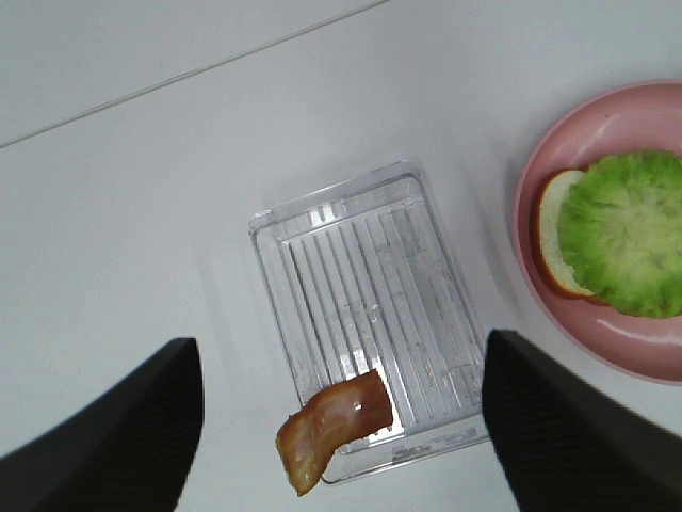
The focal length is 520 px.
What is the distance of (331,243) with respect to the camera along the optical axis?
428mm

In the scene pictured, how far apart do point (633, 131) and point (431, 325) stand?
0.686ft

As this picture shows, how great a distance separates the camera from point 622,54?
412mm

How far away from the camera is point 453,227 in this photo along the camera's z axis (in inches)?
16.34

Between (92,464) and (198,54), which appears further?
(198,54)

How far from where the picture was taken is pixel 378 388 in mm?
401

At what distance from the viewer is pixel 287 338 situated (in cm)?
42.3

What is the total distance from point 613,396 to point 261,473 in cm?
26.8

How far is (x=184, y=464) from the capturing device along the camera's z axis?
108 mm

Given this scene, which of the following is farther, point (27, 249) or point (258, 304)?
point (27, 249)

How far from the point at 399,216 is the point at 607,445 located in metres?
0.351

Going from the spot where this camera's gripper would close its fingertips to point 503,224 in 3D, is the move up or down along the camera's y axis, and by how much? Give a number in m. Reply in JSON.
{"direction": "up", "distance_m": 0.038}

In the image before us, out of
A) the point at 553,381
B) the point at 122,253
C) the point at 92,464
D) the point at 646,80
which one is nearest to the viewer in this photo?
the point at 92,464

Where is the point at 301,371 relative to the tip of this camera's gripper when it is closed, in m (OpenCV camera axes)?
(-0.030, 0.079, 0.297)

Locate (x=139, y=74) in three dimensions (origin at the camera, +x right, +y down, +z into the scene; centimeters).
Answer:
(-18.0, -14.3, 47.8)

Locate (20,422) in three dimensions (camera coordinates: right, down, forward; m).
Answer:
(-0.269, 0.161, 0.448)

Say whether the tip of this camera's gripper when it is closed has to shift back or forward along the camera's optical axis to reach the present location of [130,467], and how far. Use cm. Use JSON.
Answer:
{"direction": "back", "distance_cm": 3.8}

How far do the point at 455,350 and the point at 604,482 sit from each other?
1.110ft

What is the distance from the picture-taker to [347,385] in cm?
40.7

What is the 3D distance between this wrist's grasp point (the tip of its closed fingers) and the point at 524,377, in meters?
0.042

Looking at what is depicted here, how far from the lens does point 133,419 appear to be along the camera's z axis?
8.5 centimetres

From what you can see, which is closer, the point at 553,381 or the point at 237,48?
the point at 553,381

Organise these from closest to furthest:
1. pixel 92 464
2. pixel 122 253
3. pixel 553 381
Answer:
pixel 92 464
pixel 553 381
pixel 122 253

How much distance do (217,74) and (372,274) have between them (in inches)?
8.80

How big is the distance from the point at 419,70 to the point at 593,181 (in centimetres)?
16.2

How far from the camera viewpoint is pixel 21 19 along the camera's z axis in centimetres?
50.6

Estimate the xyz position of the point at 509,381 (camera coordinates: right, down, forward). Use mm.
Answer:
(34, 29, 105)
